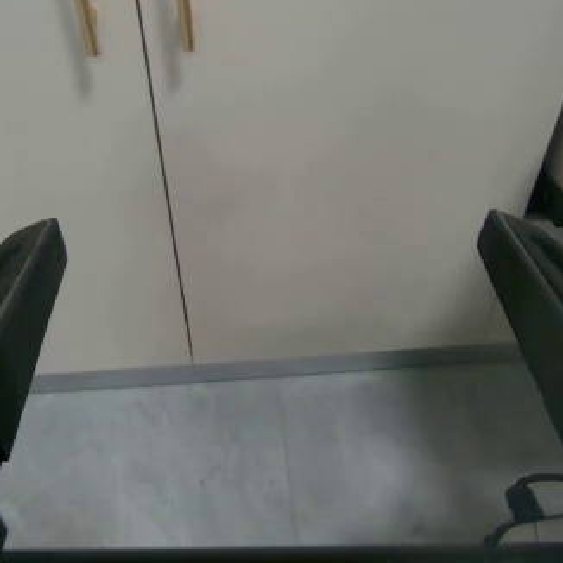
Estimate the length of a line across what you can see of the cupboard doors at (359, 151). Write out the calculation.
Physical size ≈ 38.8 cm
Opposite edges: (164, 151), (543, 151)
Size in pixels = 543 − 164 = 379 px
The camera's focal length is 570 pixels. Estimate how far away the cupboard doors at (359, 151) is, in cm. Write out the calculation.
Distance from the camera = focal length × physical size / size in pixels = 570 × 38.8 / 379 = 58.4 cm
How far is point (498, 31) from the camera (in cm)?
49.3
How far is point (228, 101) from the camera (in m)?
0.518
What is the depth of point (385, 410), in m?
0.820
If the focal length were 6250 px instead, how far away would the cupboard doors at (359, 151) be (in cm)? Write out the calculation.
Distance from the camera = focal length × physical size / size in pixels = 6250 × 38.8 / 379 = 639.8 cm
